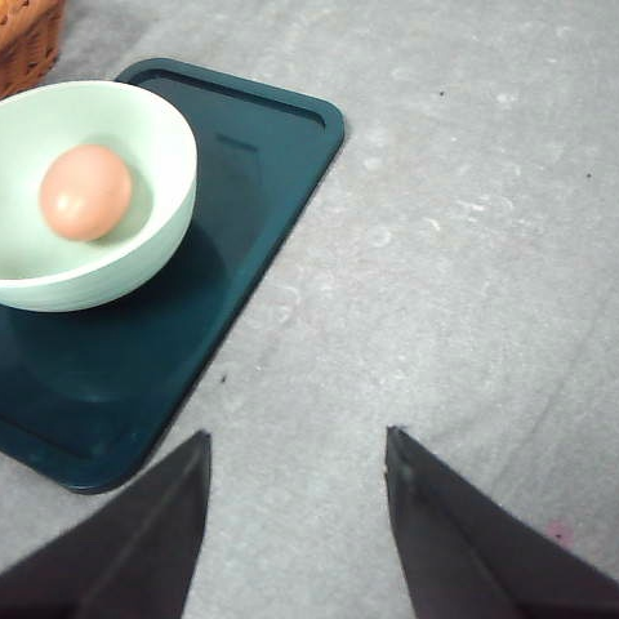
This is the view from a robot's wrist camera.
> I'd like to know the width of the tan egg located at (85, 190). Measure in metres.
I'd put it at 0.043 m.
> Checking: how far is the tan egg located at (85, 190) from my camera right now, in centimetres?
The camera is 29.5 cm from the tan egg located at (85, 190).
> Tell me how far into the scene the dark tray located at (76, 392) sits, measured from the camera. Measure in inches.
Depth: 10.9 in.
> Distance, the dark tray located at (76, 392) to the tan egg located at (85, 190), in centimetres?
Roughly 10.1 cm in a straight line.
